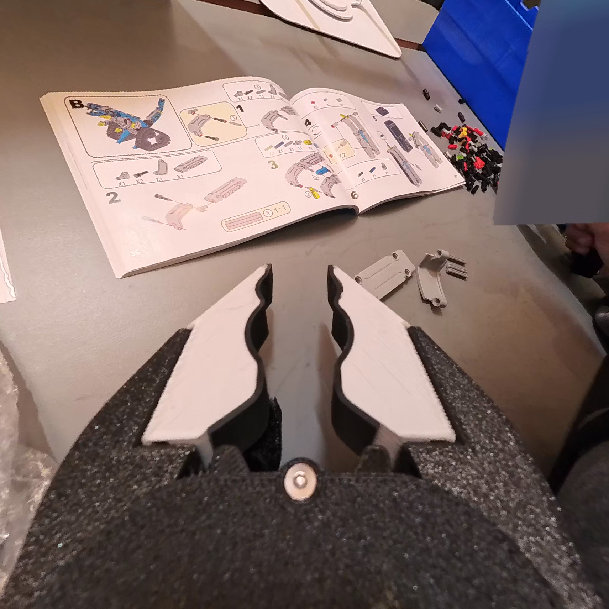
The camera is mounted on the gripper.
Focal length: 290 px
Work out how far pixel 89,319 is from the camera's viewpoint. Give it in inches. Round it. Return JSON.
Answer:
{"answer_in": 5}
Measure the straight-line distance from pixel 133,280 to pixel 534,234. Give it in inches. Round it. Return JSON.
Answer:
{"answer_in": 18}
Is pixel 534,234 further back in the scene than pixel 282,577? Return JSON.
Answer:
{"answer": true}
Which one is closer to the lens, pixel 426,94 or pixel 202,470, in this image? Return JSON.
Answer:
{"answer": "pixel 202,470"}
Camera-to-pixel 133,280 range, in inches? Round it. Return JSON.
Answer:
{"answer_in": 6}
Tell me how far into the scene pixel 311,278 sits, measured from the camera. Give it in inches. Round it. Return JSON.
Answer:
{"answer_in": 8}
